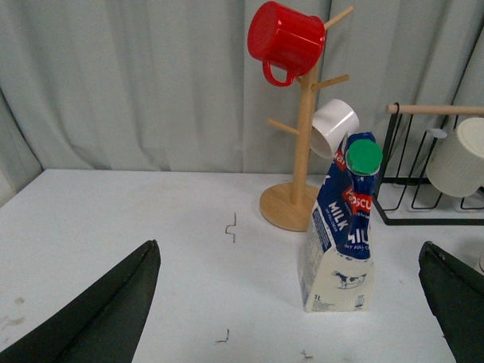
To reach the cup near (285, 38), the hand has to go right.
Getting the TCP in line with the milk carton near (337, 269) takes three inches to the right and seven inches down.
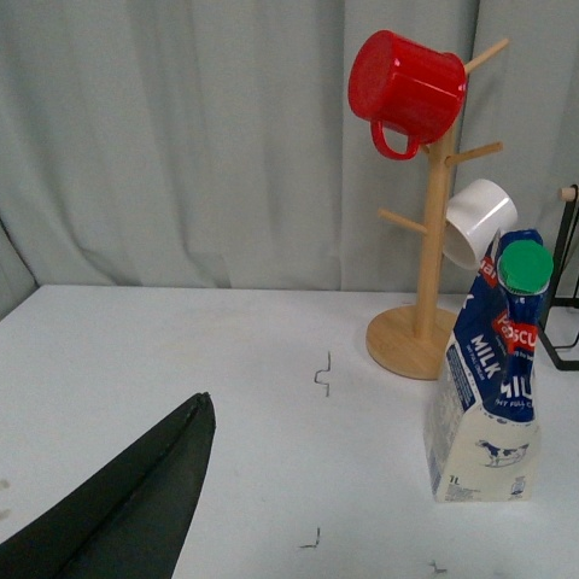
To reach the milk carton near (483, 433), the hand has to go right.
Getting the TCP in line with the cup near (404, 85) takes one inch to the right and one inch up.
